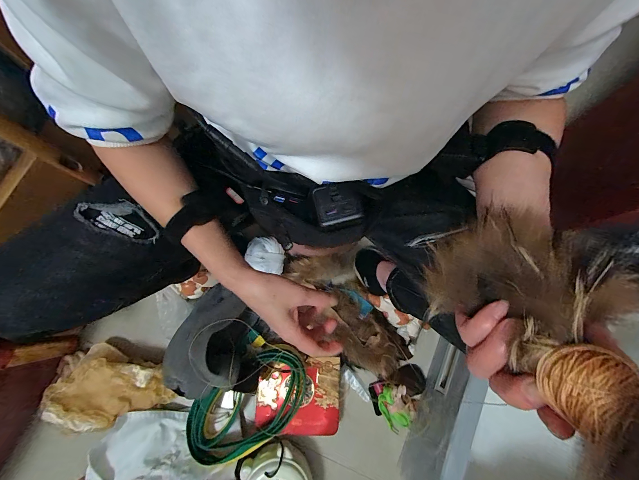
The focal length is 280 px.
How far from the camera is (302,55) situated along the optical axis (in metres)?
0.167

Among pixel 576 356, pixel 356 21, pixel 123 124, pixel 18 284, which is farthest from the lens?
pixel 18 284

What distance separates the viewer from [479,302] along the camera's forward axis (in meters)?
0.190

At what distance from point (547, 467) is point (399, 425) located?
0.282 m

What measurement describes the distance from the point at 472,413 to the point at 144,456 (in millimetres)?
610

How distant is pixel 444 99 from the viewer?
0.196 meters

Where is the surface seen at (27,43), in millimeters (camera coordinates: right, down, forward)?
(-197, -132, 190)

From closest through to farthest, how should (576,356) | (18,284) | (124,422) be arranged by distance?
1. (576,356)
2. (18,284)
3. (124,422)

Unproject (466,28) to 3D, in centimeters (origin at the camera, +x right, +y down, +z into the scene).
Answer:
(8.5, -12.2, 16.3)

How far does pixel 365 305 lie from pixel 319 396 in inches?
8.19

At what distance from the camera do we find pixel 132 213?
0.323m

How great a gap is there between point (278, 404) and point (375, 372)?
0.210m

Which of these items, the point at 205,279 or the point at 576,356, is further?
the point at 205,279

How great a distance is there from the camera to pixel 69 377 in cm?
56.3

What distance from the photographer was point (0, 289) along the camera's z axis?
0.938 ft

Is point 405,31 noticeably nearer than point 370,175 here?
Yes

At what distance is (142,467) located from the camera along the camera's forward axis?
54.4 centimetres

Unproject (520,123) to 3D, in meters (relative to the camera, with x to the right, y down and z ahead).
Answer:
(0.192, -0.111, 0.270)

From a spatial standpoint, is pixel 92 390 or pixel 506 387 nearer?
pixel 506 387

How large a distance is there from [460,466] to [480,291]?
41.1 centimetres

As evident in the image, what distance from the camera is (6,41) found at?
34.6cm

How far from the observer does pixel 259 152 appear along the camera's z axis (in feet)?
1.015
